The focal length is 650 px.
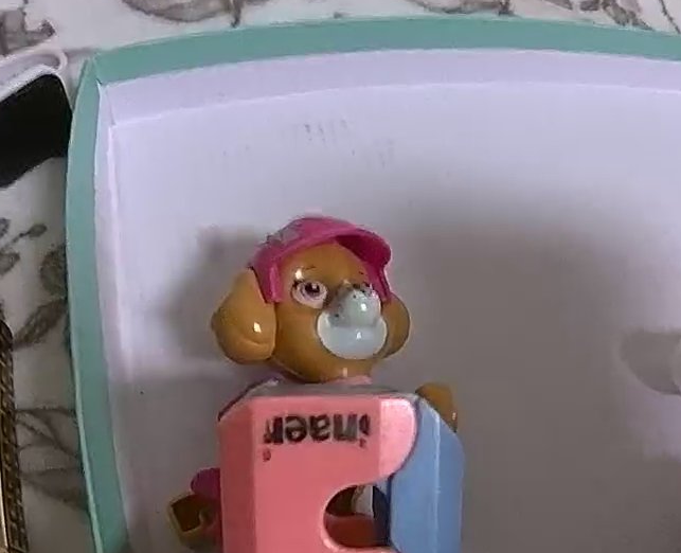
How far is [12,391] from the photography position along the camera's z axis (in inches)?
6.18

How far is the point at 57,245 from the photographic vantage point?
18.7 centimetres

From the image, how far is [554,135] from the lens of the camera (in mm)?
228

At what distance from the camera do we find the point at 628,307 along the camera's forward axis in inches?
7.48

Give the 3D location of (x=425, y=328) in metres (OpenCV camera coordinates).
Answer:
(0.023, 0.014, 0.178)

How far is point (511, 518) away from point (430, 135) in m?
0.13

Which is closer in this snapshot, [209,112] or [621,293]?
[621,293]

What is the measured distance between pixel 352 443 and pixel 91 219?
106 millimetres

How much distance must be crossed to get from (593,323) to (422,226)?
0.06m

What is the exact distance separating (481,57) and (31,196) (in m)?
0.17

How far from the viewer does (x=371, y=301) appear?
5.54 inches

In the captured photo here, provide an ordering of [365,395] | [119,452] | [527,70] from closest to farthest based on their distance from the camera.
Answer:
1. [365,395]
2. [119,452]
3. [527,70]

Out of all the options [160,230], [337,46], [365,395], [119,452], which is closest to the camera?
[365,395]

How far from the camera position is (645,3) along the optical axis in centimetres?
30.6

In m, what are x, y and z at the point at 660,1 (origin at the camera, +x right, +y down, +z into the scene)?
(0.174, -0.162, 0.311)

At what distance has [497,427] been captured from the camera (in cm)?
16.4

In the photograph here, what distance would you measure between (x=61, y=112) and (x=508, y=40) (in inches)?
6.24

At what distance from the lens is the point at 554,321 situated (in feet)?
0.60

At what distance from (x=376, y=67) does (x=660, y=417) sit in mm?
149

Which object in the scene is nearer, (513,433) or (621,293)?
(513,433)

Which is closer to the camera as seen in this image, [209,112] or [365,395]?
[365,395]

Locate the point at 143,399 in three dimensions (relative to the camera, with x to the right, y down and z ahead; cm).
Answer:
(-5.0, 3.0, 15.9)

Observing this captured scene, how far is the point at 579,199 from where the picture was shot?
21.2 centimetres
